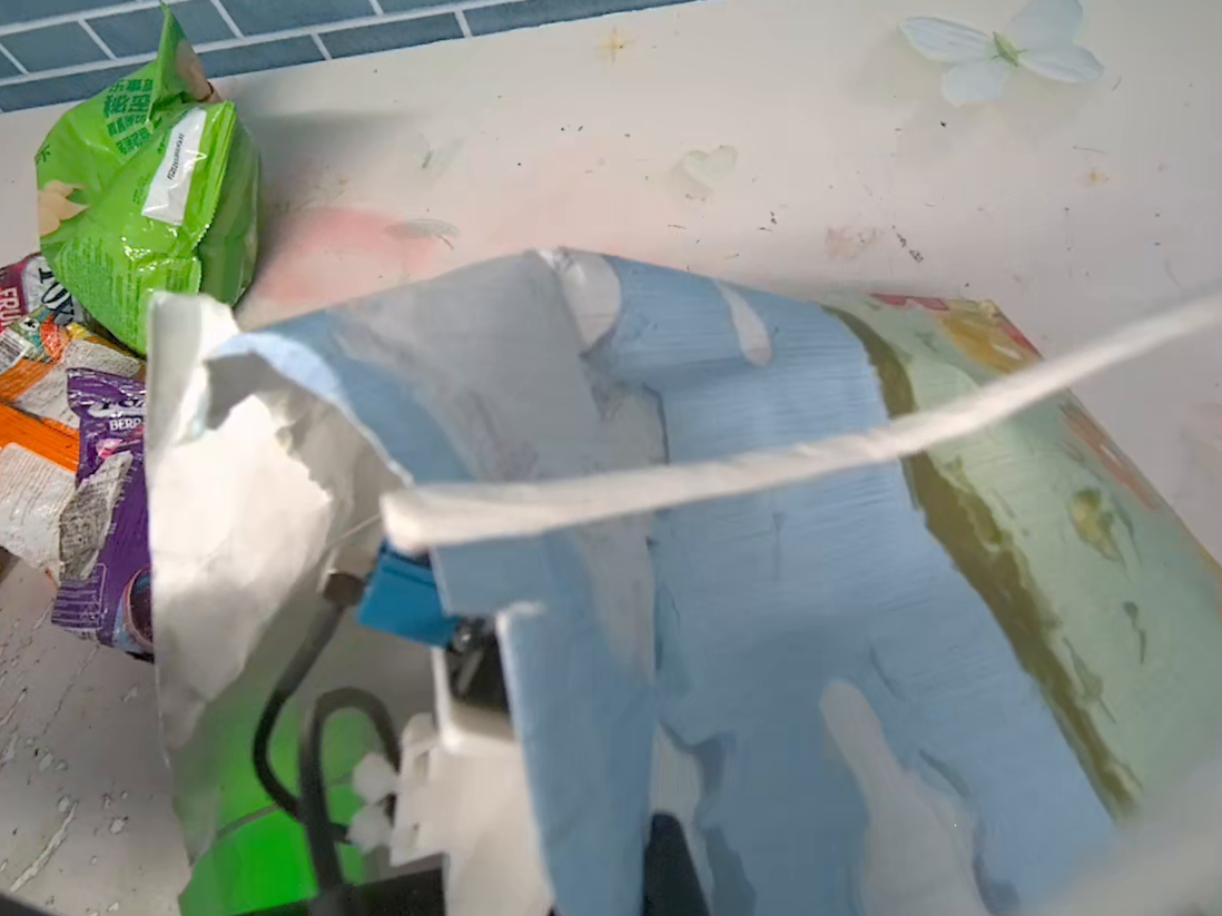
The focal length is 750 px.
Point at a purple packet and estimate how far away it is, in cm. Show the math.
Position in the image: (101, 604)
Edge pixels: (102, 372), (102, 642)
Span in pixels = 642 - 372 = 270 px
Real span ≈ 13.7 cm
Depth = focal length · real span / span in pixels = 750 · 13.7 / 270 = 38.1 cm
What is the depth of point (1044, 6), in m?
0.472
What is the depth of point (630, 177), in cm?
47.7
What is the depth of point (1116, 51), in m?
0.444
